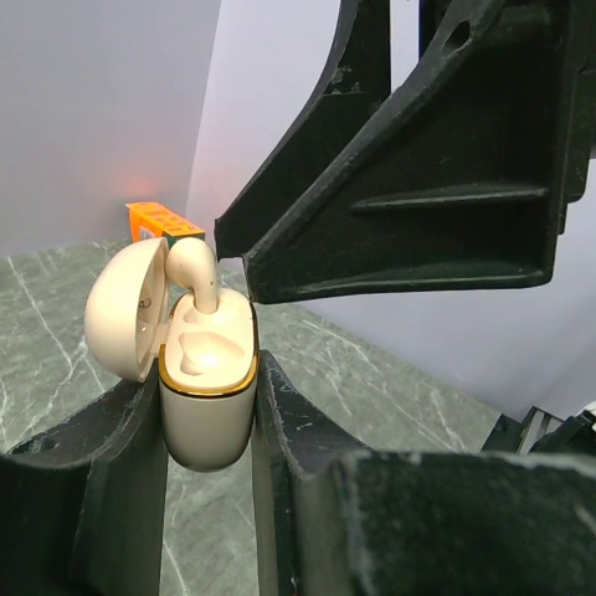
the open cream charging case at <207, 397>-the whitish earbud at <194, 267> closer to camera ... The open cream charging case.
